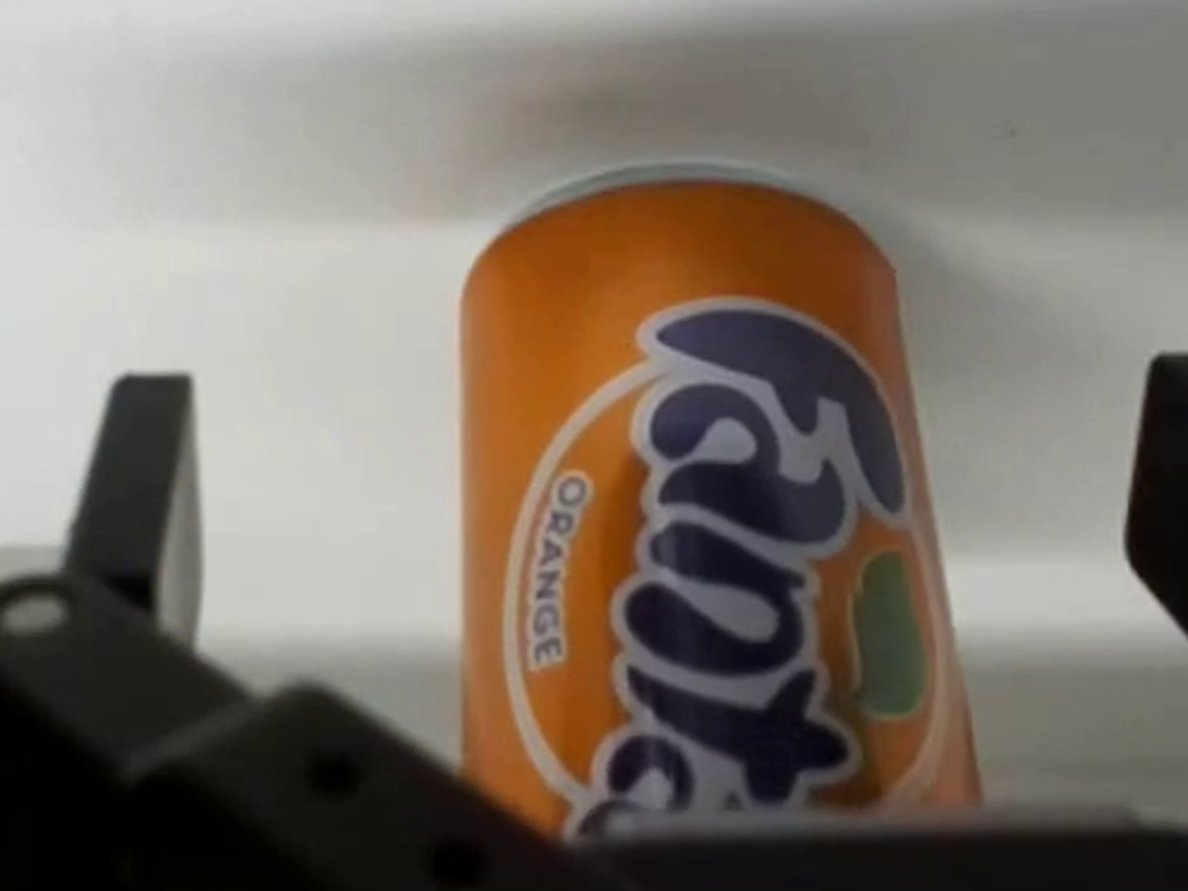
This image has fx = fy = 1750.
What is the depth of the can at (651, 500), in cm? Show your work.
Real span ≈ 5.3 cm
Edges: (463, 512), (924, 484)
Apparent span = √((924 − 463)² + (512 − 484)²) = 462 px
Depth = focal length × real span ÷ apparent span = 1750 × 5.3 ÷ 462 = 20.1 cm
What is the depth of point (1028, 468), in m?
0.274
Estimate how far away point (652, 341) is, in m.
0.201
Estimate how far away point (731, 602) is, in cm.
18.2
